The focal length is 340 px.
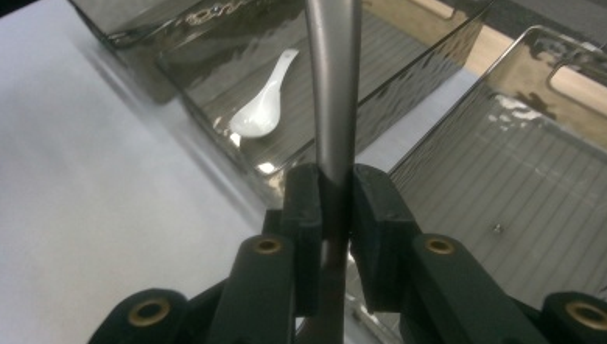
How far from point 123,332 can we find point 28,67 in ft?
1.528

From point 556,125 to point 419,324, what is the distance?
0.326 meters

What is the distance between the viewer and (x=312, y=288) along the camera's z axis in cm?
7.7

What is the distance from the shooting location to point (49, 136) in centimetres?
33.9

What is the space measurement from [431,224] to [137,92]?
0.320m

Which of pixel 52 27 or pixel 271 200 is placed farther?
pixel 52 27

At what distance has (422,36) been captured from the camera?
364 millimetres

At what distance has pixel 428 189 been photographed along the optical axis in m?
0.286

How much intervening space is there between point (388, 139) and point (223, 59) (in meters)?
0.174

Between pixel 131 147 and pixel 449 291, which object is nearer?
pixel 449 291

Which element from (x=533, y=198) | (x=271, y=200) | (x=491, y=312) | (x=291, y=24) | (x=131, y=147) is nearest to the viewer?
(x=491, y=312)

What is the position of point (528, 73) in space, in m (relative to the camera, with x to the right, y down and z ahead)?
(0.201, -0.088, 0.298)

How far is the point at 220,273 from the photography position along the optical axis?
10.45 inches

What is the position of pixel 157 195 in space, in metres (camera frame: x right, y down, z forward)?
(-0.130, 0.021, 0.301)

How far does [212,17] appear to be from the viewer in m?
0.316

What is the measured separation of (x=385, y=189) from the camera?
0.285 ft

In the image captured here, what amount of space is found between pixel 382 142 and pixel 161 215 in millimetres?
207

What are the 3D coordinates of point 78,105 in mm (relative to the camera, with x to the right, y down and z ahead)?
(-239, -71, 356)

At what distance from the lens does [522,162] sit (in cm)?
29.3

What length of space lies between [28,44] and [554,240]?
586mm

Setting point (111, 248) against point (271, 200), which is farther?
point (111, 248)

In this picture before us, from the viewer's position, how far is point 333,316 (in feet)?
0.318

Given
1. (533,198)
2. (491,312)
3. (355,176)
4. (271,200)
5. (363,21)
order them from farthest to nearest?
(363,21)
(533,198)
(271,200)
(355,176)
(491,312)
